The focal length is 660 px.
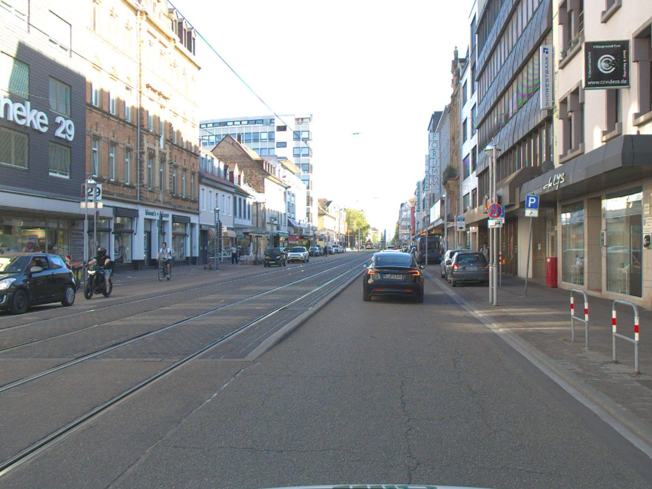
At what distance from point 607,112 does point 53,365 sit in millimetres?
16774

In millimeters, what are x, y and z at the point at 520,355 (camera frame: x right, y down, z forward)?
(2990, 1632, 10020)

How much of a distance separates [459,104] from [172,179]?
27.5 meters

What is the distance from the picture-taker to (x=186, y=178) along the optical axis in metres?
54.1

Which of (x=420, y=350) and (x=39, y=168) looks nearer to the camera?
(x=420, y=350)

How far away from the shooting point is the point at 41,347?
10557mm

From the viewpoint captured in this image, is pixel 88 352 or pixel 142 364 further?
pixel 88 352

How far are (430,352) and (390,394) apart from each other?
10.7 ft

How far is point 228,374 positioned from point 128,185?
3702 cm

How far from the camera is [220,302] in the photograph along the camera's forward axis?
18.7 metres

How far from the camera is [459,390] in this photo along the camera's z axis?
742 cm

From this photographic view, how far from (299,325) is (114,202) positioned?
29954mm

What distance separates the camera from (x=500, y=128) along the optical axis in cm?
3876

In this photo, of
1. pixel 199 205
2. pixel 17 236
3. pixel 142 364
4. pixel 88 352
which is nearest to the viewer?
pixel 142 364

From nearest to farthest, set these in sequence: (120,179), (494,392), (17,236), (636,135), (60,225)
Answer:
(494,392), (636,135), (17,236), (60,225), (120,179)

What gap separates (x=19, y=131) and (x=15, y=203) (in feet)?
15.5

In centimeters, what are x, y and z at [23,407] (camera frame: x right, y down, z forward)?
(-293, 151, 651)

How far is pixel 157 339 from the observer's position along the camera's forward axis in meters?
11.5

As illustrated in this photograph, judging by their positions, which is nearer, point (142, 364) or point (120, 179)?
point (142, 364)

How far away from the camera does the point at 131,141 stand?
140 feet

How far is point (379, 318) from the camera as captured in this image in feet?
50.0

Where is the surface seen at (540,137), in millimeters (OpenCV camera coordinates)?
(9440, -4471, 28551)

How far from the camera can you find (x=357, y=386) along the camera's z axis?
25.0 feet
